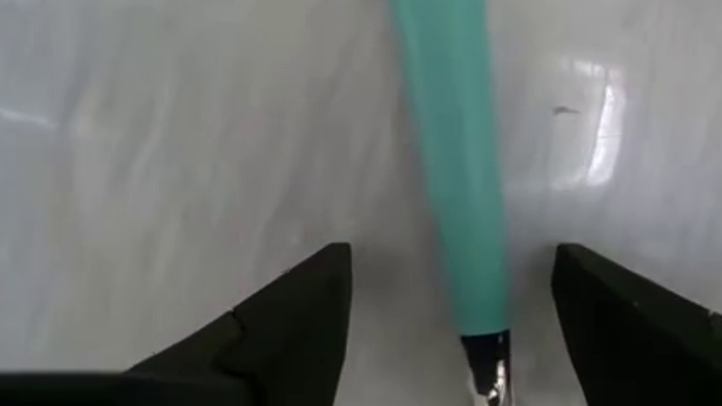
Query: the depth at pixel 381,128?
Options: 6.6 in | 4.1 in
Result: 4.1 in
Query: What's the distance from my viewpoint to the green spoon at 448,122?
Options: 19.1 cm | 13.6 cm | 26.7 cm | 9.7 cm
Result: 9.7 cm
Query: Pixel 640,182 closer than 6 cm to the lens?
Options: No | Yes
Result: No
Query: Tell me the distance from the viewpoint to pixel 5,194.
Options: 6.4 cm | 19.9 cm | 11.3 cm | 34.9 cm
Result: 11.3 cm
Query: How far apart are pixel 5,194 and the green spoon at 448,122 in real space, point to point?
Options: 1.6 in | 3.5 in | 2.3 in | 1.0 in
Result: 3.5 in
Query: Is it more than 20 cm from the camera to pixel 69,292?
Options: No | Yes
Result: No
